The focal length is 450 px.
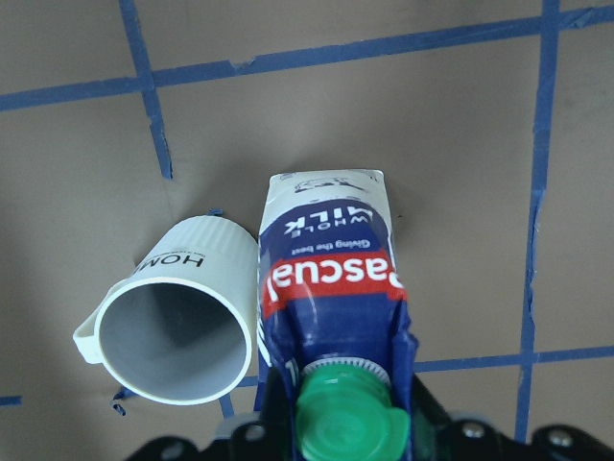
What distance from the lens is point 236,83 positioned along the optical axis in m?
0.274

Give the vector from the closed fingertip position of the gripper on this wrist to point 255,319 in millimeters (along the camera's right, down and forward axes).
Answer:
(-41, -9, 86)

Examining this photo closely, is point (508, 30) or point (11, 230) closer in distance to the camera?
point (508, 30)

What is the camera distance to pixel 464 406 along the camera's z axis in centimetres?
36.3

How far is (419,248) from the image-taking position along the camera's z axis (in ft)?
1.020

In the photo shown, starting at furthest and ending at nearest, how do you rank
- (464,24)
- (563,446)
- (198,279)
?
(464,24) → (198,279) → (563,446)

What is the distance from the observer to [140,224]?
0.313m

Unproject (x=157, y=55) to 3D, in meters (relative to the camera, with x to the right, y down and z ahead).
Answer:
(-0.091, -0.106, 0.270)

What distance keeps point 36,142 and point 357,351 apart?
10.27 inches

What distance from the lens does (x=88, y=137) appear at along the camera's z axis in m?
0.291

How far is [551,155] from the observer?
28.3 centimetres

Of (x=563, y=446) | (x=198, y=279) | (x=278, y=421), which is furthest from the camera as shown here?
(x=198, y=279)

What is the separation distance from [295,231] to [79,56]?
19.6 cm

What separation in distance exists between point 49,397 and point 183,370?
7.43 inches

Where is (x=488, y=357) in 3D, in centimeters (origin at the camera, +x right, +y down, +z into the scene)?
(13.8, 9.8, 34.3)

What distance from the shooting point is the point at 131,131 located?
0.288m

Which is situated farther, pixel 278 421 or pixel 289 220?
pixel 289 220

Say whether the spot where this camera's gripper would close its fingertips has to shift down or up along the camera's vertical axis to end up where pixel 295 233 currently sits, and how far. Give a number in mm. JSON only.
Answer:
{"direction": "up", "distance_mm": 56}

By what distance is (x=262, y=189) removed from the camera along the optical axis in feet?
0.983

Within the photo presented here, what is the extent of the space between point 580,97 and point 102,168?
1.007 ft

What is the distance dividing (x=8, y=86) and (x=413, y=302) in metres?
0.307

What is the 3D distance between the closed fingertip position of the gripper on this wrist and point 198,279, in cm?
10.0

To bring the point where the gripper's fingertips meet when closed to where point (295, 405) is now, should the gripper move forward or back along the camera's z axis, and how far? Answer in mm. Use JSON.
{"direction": "back", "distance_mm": 18}

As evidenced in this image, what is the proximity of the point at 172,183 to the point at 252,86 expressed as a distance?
3.34 inches

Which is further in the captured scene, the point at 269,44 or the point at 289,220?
the point at 269,44

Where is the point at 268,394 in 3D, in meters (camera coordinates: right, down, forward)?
(-0.012, 0.050, 0.136)

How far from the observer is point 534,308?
326 millimetres
